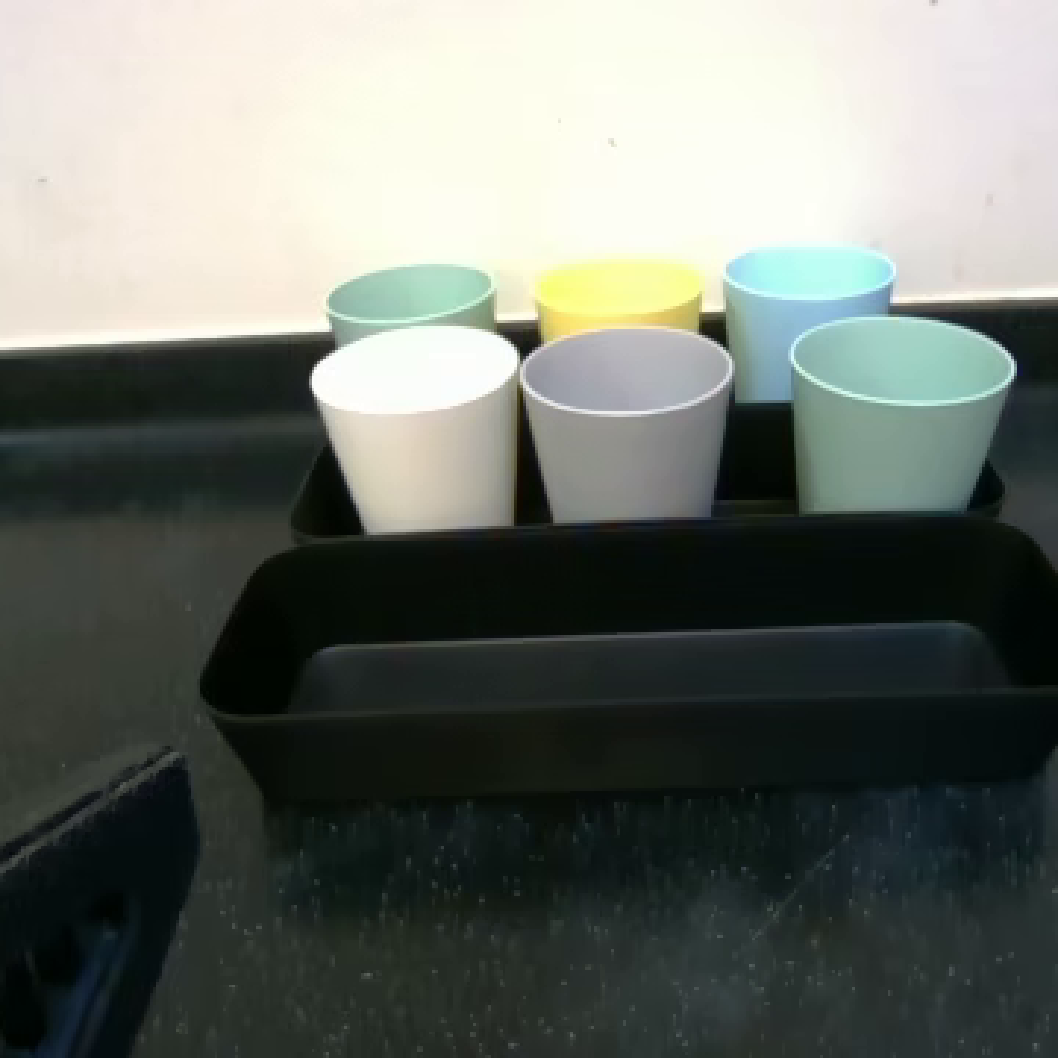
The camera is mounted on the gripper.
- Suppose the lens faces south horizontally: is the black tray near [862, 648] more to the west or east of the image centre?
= west
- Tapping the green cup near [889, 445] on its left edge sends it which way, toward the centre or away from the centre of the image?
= away from the centre
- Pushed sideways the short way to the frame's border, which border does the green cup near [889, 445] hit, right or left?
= right
